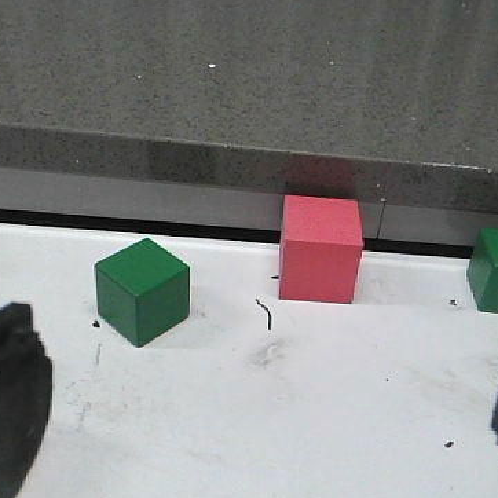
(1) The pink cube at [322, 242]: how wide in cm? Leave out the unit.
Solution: 5.9
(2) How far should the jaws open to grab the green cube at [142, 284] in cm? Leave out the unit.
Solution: 7.3
